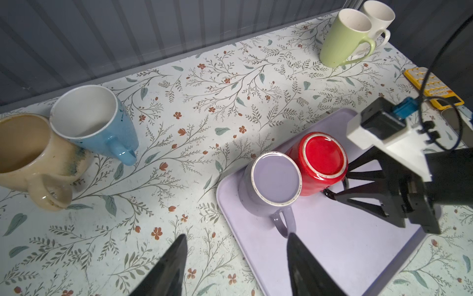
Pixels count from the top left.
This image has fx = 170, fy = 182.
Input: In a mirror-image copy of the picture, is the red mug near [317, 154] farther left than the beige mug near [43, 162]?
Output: yes
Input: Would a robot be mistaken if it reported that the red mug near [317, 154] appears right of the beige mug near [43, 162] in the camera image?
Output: no
